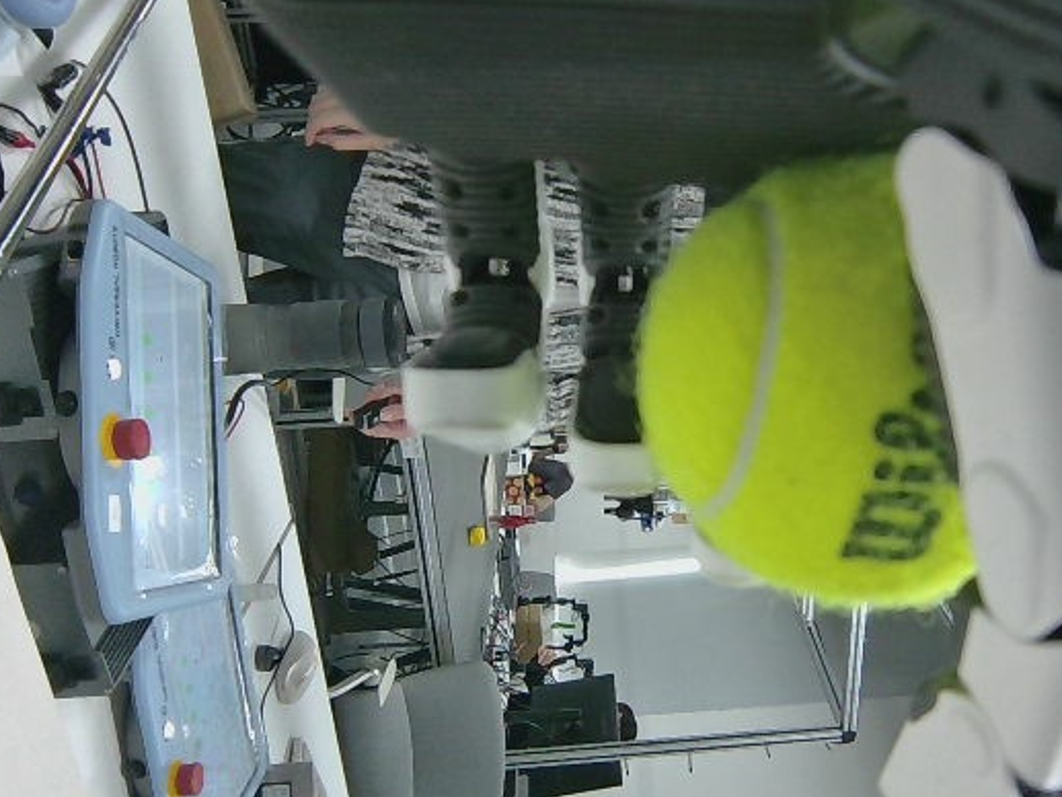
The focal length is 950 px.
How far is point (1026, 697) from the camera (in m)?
0.09
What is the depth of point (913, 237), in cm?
8.2
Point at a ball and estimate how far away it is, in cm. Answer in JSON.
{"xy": [795, 430], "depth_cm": 10.5}
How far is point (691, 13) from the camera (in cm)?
8.1
